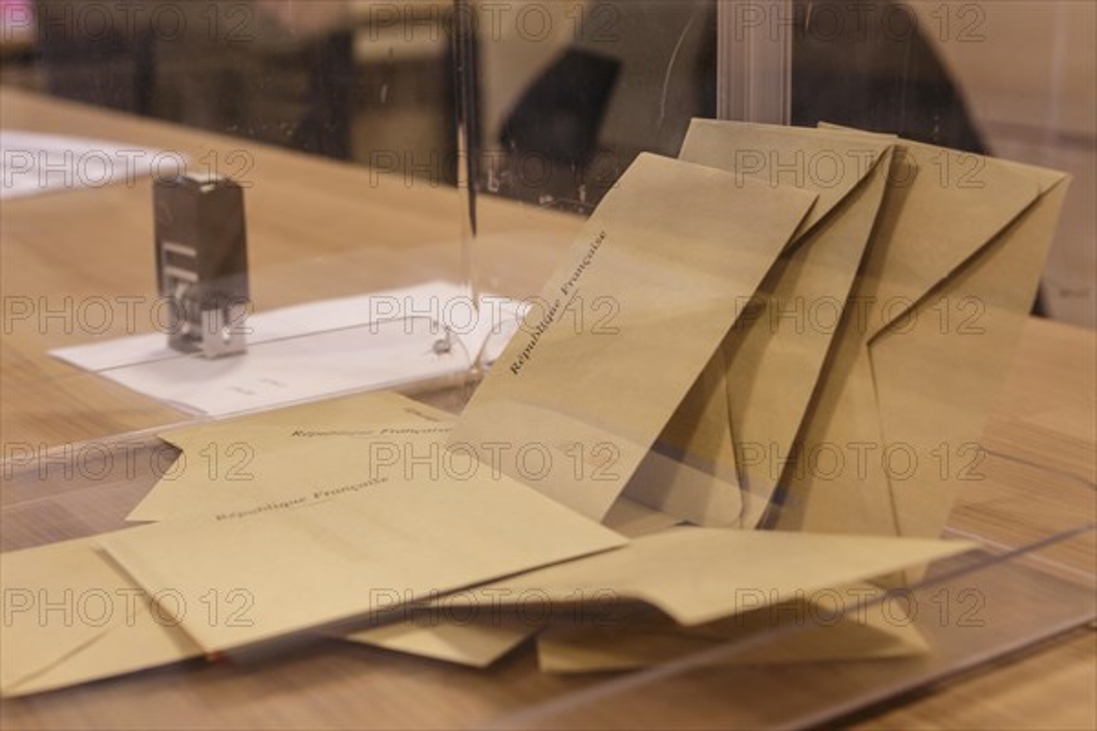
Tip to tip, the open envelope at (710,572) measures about 135mm.
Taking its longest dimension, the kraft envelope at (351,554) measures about 135mm.
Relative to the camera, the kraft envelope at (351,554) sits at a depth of 681mm.
